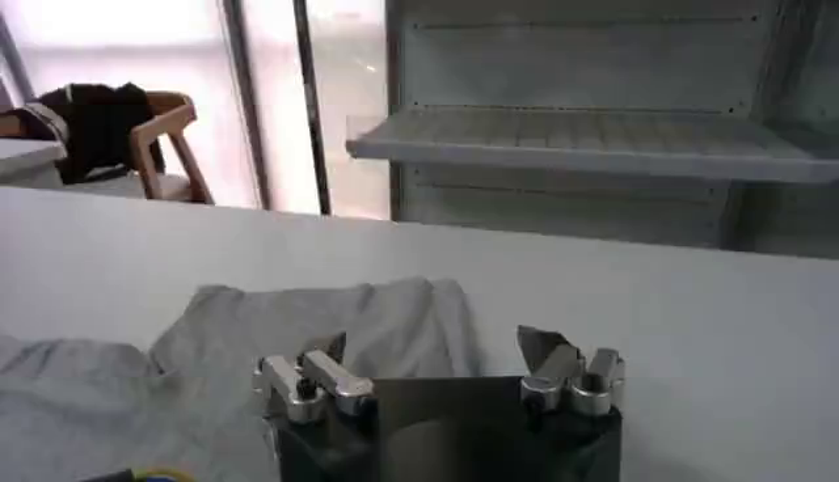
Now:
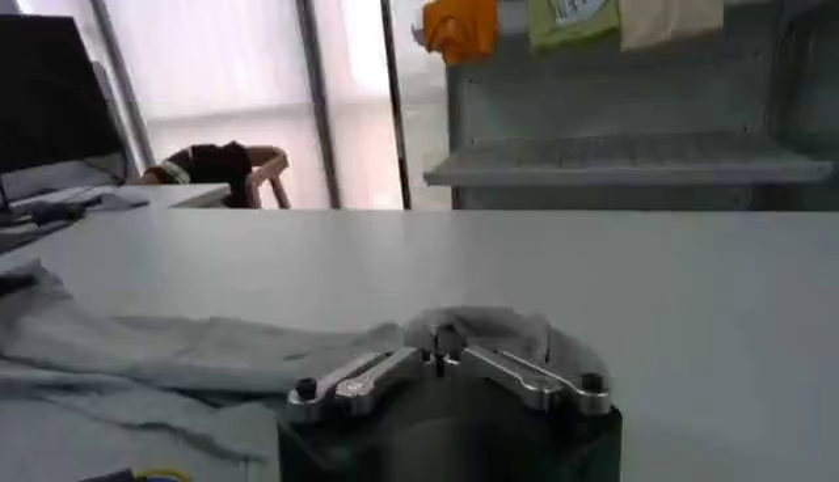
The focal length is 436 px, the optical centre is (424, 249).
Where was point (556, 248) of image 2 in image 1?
[488, 326]
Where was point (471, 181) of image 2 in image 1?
[410, 155]
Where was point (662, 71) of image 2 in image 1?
[645, 32]
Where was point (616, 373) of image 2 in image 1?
out of view
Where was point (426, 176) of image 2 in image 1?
[352, 146]
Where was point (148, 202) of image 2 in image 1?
out of view
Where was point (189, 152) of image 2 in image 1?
[67, 92]
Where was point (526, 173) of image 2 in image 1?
[473, 150]
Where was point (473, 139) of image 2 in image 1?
[417, 100]
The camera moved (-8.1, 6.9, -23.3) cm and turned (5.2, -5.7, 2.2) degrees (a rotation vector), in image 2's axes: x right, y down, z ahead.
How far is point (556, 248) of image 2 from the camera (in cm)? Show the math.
Match in image 1: (488, 326)
Lens distortion: small
Without the rotation = (488, 326) rotated by (-5.2, 5.7, -2.2) degrees = (539, 366)
Parallax in y = 366 - 248 = 118 px
Pixels from centre = 366 - 249 = 117 px
Depth = (focal length * move down - pixels from centre * move ahead) / parallax = (436 * 6.9 - 117 * (-23.3)) / 118 = (3008.4 - (-2726.1)) / 118 = 5734.5 / 118 = 48.6 cm
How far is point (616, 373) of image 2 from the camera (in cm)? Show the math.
Match in image 1: out of view, so can't triangulate
Estimated depth: about 28.3 cm
